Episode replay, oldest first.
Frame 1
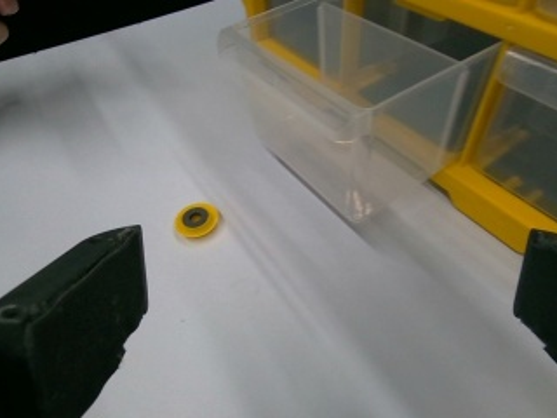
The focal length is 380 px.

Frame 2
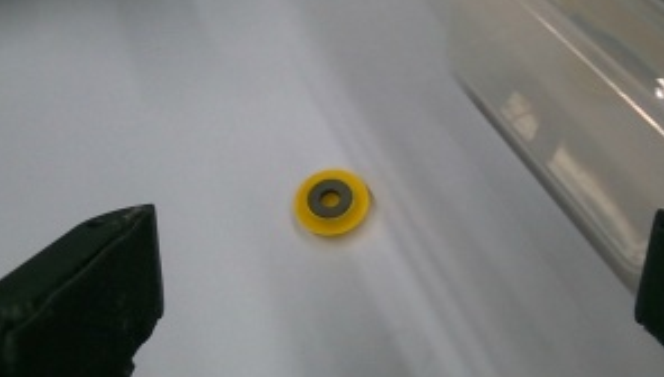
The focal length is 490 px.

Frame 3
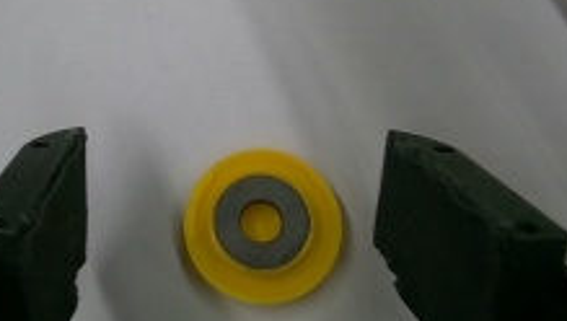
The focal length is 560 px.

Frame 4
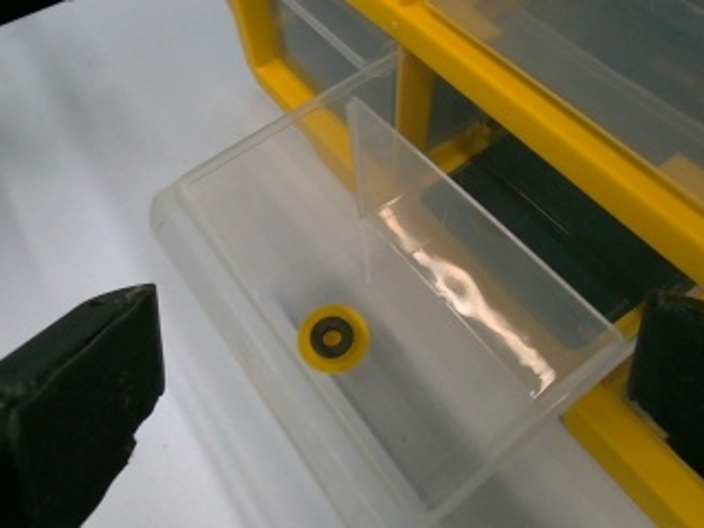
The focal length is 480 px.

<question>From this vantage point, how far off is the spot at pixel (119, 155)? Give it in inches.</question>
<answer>11.4 in</answer>
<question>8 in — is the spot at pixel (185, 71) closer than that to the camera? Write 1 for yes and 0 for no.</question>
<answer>0</answer>
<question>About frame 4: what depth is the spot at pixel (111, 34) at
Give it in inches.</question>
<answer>13.6 in</answer>
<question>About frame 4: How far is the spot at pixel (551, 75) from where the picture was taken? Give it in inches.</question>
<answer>5.1 in</answer>
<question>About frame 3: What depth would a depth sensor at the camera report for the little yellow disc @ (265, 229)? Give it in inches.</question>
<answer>4.3 in</answer>
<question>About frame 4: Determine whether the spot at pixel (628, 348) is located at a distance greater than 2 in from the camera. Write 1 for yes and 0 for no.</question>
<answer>1</answer>
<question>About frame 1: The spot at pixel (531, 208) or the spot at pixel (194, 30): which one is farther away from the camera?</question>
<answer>the spot at pixel (194, 30)</answer>
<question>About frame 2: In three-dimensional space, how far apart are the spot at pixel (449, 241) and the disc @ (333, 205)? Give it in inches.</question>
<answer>1.9 in</answer>
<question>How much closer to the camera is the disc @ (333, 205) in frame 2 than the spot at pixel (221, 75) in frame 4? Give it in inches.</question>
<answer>4.9 in</answer>
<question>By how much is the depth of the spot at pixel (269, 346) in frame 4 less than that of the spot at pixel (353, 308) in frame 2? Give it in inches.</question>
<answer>2.1 in</answer>
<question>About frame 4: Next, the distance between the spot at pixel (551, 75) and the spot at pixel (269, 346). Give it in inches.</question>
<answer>4.1 in</answer>
